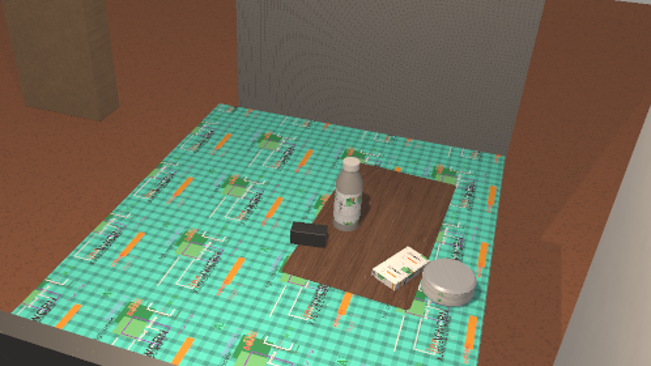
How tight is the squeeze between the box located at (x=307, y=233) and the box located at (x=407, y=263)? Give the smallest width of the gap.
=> 10.3 cm
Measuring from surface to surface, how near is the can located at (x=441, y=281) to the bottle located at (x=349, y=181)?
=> 16.6 cm
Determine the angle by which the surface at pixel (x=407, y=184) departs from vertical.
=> 90 degrees
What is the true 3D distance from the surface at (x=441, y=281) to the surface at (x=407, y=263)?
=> 7.9 cm
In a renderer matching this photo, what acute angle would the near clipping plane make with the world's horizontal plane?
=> 56 degrees
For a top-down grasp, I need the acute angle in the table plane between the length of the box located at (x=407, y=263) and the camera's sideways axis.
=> 44 degrees
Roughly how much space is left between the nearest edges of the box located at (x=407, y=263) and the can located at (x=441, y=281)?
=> 1.1 cm
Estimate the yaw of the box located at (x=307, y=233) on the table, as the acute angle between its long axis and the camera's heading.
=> 84 degrees
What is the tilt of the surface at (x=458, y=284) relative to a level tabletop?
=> 2 degrees
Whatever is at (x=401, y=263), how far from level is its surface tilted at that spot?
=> 0 degrees
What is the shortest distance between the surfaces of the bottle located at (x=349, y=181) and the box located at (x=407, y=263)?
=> 10.5 cm
